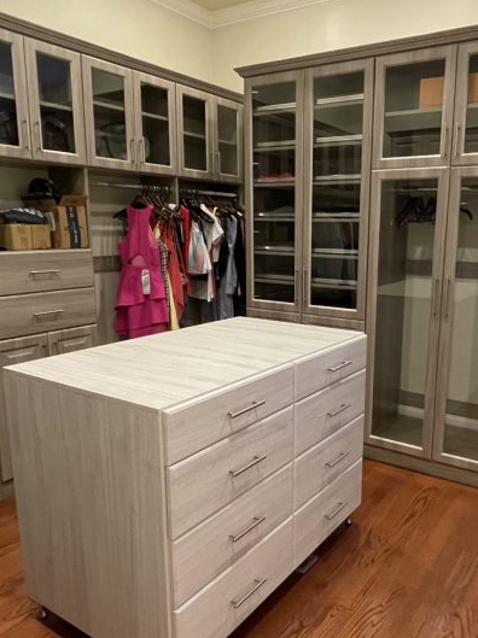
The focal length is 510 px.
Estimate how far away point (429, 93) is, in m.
2.723
